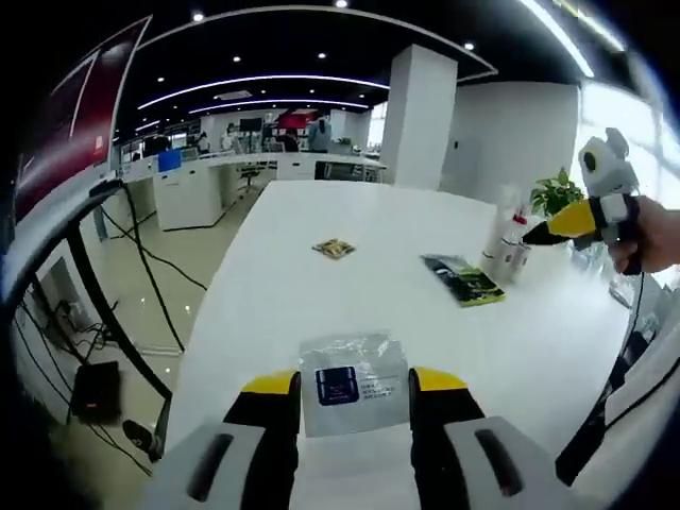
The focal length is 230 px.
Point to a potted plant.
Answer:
[555,192]

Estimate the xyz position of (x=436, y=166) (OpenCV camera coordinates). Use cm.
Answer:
(112.2, -133.8, 255.5)

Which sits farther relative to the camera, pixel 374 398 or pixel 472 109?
pixel 472 109

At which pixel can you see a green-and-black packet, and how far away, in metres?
(463, 281), 0.352 metres

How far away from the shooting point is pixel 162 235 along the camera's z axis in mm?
1894

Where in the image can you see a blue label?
(339, 387)

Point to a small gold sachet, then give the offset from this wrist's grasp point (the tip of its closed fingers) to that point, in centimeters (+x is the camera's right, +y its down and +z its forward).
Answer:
(335, 249), offset (-2.4, -8.6, 27.5)

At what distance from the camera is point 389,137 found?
8.488 feet

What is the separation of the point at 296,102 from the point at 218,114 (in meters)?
2.233

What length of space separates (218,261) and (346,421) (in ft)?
6.021

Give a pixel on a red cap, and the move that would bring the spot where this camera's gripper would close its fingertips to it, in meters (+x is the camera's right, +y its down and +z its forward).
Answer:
(520, 219), offset (0.333, -0.147, 0.212)

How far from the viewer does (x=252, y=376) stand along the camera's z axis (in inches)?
6.85

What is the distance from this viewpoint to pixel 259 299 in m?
0.265

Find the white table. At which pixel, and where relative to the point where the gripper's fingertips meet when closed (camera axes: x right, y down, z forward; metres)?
(320, 308), offset (-0.033, -0.003, 0.142)

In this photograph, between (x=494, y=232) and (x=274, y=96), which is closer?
(x=494, y=232)

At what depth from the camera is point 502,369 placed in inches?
7.81

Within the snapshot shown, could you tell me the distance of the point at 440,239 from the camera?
0.503 m

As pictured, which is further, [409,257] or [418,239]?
[418,239]

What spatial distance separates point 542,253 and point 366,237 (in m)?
0.655

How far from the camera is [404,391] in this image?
0.105m

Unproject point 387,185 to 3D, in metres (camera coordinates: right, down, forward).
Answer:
(0.187, -0.419, 1.063)

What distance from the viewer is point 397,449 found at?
0.429 feet
